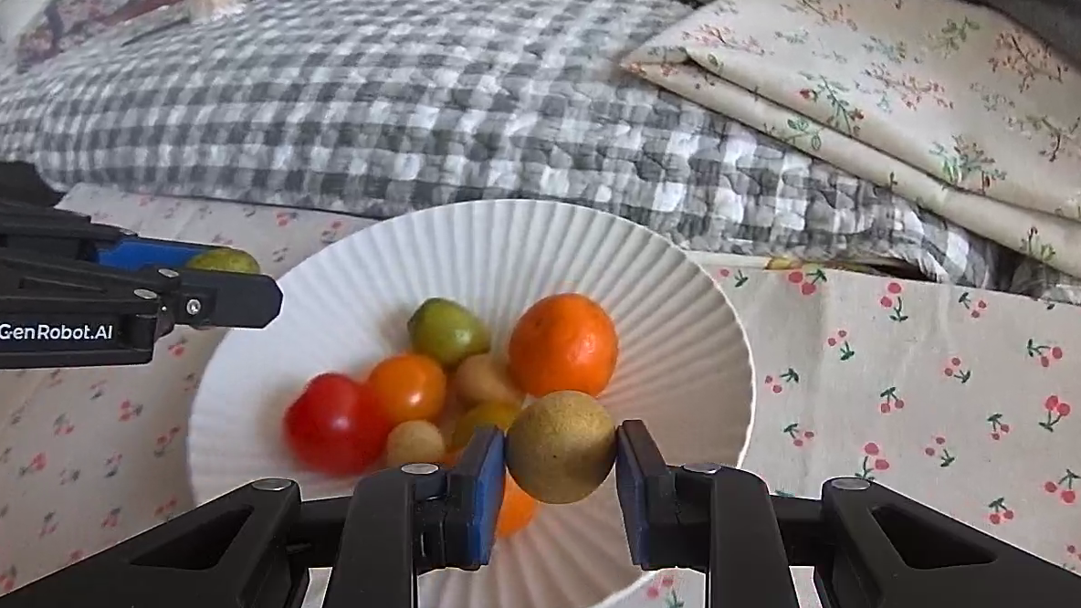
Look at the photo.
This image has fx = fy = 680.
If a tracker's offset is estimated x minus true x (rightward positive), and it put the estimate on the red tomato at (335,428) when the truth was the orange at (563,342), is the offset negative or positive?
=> negative
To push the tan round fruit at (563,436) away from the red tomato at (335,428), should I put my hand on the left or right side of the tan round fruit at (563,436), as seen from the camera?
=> left
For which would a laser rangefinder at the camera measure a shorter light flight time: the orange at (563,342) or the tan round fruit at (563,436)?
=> the tan round fruit
